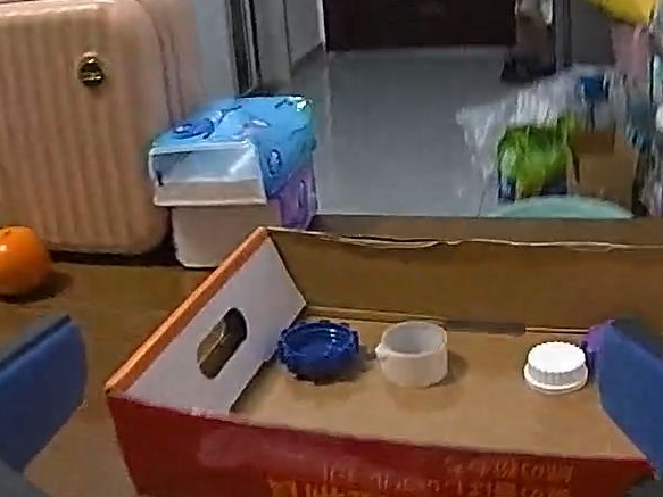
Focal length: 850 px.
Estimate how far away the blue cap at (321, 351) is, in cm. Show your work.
Real size: about 5.5 cm
Edges: (276, 351), (362, 351)
Size in pixels = 362 - 276 = 86 px
Depth = focal length * real size / size in pixels = 850 * 5.5 / 86 = 54.4 cm
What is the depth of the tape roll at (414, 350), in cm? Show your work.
Real size: about 4.5 cm
Edges: (375, 354), (447, 354)
Size in pixels = 447 - 375 = 72 px
Depth = focal length * real size / size in pixels = 850 * 4.5 / 72 = 53.1 cm
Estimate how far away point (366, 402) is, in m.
0.51
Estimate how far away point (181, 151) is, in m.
0.67
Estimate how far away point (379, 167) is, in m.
3.27
